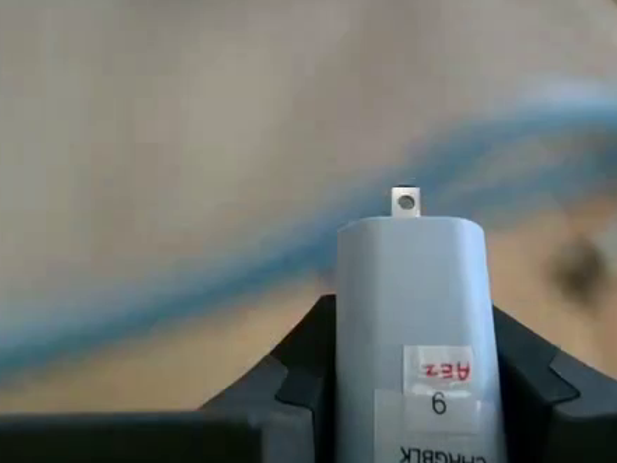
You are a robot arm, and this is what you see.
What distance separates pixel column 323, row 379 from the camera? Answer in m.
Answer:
It's about 0.07 meters away.
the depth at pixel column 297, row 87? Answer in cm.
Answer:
Close to 18 centimeters.
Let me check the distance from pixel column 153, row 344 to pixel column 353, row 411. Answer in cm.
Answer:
Close to 9 centimeters.
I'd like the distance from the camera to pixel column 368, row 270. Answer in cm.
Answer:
The camera is 8 centimeters from pixel column 368, row 270.
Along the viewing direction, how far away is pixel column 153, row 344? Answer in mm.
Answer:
Pixel column 153, row 344 sits about 141 millimeters away.
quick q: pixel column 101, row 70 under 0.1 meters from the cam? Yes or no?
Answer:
no
